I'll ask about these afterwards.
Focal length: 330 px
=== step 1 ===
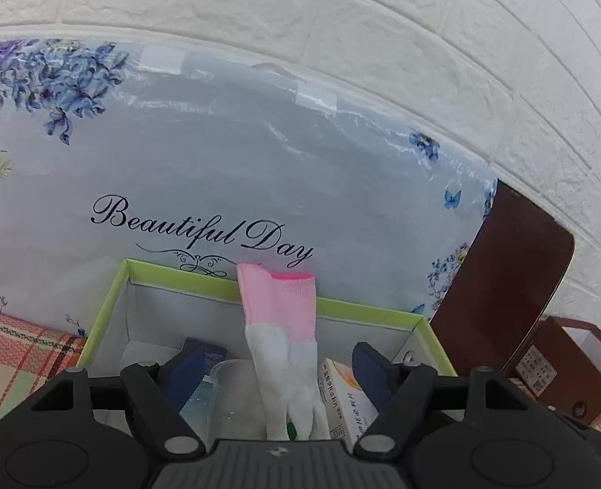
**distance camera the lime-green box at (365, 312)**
Roughly 0.292 m.

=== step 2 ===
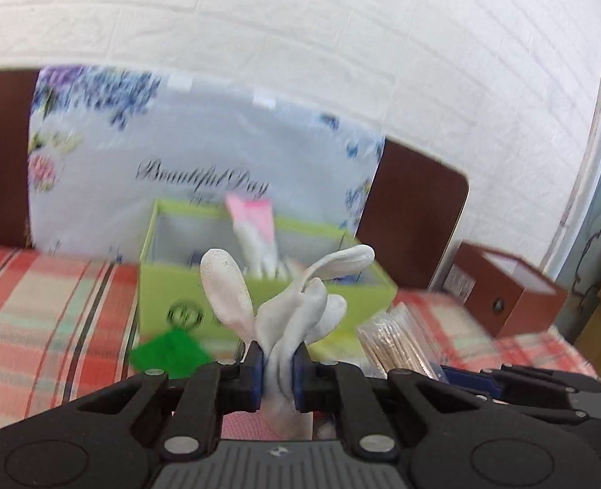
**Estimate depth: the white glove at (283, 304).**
Roughly 0.148 m.

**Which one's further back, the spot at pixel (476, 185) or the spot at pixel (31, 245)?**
The spot at pixel (476, 185).

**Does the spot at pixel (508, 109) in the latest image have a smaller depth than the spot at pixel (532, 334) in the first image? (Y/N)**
N.

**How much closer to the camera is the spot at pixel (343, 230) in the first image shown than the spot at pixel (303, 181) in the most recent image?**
0.194 m.

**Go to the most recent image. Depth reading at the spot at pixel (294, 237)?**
Roughly 0.477 m.

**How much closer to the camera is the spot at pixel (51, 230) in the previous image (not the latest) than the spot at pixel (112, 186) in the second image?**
0.161 m.

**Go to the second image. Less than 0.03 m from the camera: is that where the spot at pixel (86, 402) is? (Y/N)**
N.

